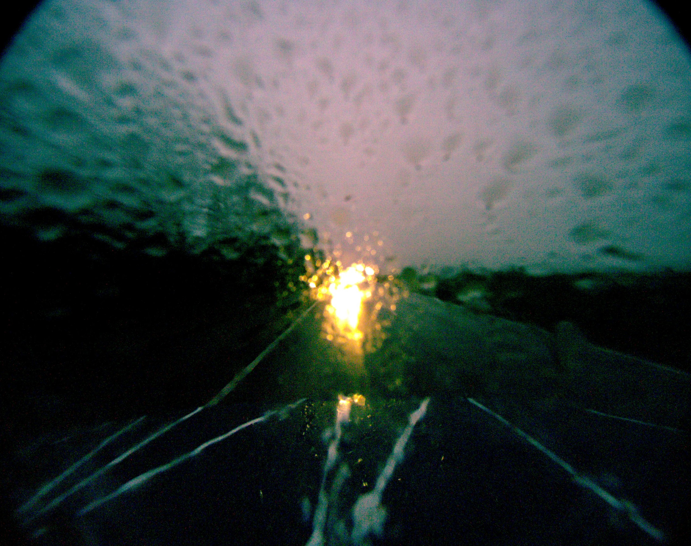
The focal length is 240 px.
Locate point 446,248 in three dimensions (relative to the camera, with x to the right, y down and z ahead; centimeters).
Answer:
(95, -26, 231)

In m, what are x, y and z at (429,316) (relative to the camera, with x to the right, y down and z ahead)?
(3.15, 1.53, 9.21)

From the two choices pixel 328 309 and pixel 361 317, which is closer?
pixel 361 317

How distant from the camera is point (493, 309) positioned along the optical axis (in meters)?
11.3

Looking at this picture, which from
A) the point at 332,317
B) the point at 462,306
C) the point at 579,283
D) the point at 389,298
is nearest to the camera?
the point at 332,317

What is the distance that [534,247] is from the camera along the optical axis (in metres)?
2.37

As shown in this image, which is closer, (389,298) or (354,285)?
(389,298)

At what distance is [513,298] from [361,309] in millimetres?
20512

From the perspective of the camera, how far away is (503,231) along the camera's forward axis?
6.71ft

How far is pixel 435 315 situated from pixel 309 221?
3601 cm

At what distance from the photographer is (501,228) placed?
86.7 inches

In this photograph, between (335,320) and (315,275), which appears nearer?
(335,320)

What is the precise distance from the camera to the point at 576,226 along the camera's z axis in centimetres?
188

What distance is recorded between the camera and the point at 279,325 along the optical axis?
871cm

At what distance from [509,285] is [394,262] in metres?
46.9

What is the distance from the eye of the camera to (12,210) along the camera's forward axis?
8.57 metres

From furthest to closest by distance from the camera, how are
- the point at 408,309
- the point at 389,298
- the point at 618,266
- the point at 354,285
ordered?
1. the point at 354,285
2. the point at 389,298
3. the point at 408,309
4. the point at 618,266

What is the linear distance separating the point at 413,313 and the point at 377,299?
5146 mm

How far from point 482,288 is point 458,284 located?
420 inches

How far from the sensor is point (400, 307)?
11.4 metres

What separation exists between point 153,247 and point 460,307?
15.5 metres

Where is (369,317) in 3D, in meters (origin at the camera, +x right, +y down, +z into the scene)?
(0.85, 1.57, 9.13)

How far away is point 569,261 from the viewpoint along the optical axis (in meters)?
2.17
